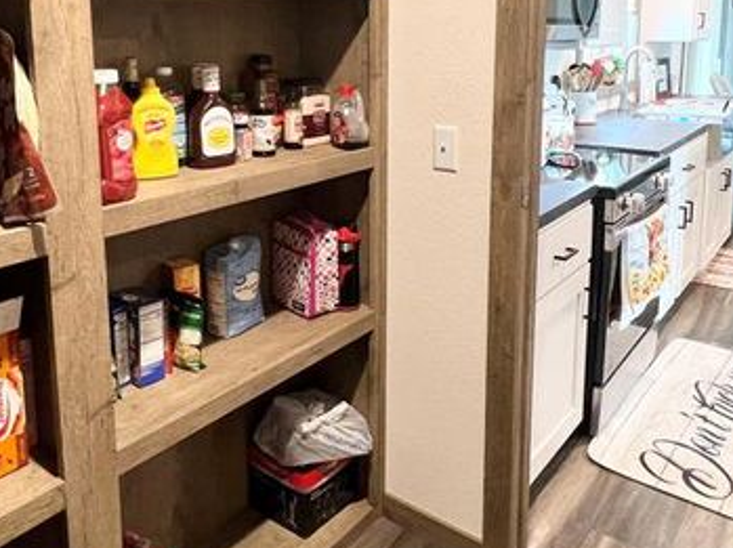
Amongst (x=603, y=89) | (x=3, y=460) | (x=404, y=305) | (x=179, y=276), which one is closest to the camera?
(x=3, y=460)

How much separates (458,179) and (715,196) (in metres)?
2.90

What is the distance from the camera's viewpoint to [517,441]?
6.03ft

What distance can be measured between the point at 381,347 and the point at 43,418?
3.21 feet

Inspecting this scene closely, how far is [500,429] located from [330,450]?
451mm

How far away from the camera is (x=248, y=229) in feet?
5.93

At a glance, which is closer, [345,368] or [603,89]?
[345,368]

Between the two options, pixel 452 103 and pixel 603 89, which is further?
pixel 603 89

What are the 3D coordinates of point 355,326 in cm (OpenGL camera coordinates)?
(-4, -12, -183)

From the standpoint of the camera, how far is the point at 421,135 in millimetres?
1708

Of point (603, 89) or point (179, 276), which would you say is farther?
point (603, 89)

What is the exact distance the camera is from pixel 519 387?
1788 millimetres

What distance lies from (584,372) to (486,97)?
1.24 m

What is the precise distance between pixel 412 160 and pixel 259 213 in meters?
0.45

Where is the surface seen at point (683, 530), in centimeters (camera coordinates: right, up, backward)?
(92, -70, -219)

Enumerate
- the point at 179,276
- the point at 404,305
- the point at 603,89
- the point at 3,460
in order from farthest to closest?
the point at 603,89
the point at 404,305
the point at 179,276
the point at 3,460

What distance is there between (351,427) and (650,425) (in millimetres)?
1324

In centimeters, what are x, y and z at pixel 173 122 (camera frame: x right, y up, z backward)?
(-42, 33, -135)

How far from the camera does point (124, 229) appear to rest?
1.17 metres

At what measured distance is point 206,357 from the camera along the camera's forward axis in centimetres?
161

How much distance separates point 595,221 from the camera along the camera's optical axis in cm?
222

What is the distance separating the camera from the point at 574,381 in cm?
238

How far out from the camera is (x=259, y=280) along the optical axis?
1.75 metres
